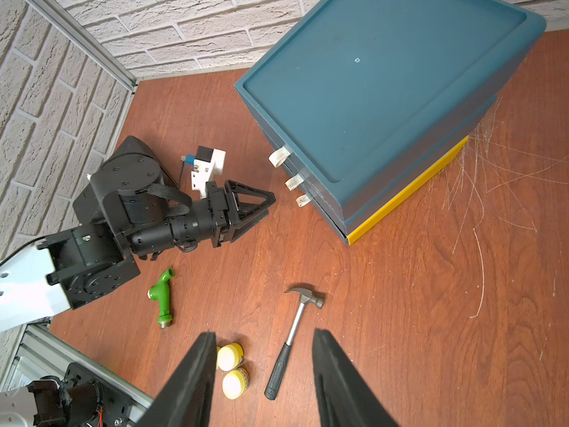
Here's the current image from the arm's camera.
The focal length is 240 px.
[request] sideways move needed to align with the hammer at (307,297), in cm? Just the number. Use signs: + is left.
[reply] -6.5
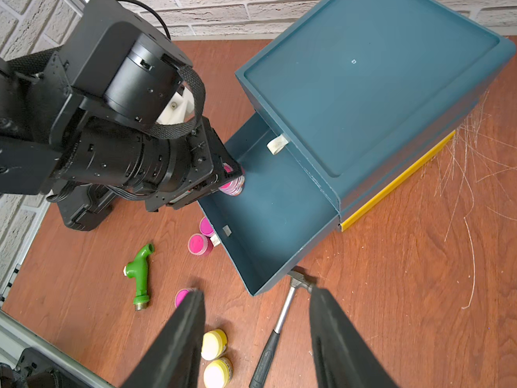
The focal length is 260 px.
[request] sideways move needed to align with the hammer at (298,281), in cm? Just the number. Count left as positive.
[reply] -6.0
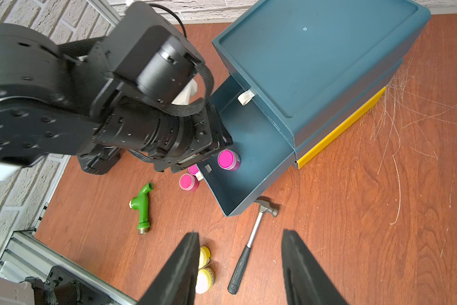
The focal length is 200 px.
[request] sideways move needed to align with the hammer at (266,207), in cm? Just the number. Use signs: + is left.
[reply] -4.7
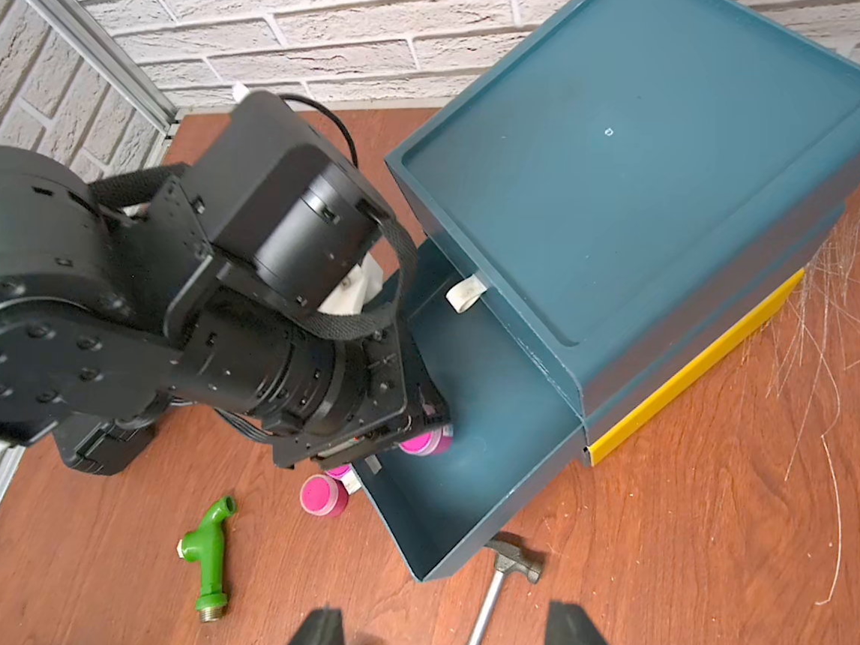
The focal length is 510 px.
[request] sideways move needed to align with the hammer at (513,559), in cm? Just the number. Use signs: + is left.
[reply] -5.1
